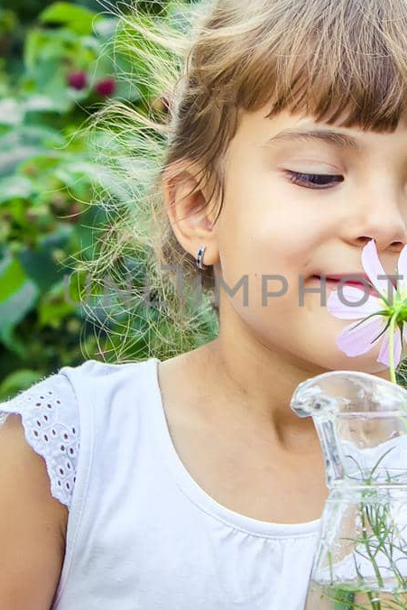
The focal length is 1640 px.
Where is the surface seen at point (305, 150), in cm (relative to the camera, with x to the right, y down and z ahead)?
(8, -12, 131)

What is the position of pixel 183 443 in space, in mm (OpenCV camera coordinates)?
(-18, 125, 1483)

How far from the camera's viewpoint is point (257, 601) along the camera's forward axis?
1.39 metres

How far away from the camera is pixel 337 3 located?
4.58ft

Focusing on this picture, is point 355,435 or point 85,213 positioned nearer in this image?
point 355,435

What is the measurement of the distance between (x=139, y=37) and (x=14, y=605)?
935 millimetres

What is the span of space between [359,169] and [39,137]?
0.86 meters

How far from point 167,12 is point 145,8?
2.77 ft

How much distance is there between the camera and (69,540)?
139cm

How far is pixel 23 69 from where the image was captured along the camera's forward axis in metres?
2.81

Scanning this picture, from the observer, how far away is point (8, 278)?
1.89m

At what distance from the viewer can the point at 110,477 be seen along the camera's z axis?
1429mm

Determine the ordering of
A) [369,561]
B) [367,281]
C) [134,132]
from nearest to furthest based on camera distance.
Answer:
[369,561] < [367,281] < [134,132]

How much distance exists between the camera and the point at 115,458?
56.7 inches

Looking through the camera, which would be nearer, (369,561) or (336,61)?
(369,561)

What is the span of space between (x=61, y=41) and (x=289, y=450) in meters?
1.02

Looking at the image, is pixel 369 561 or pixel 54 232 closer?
pixel 369 561

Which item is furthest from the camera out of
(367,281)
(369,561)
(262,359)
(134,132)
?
(134,132)

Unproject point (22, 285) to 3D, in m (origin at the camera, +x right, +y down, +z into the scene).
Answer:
(-0.21, -0.02, 1.92)

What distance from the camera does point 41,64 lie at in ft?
7.60

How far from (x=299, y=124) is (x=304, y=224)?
0.30 ft

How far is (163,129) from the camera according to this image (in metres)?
1.74

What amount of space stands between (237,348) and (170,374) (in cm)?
9
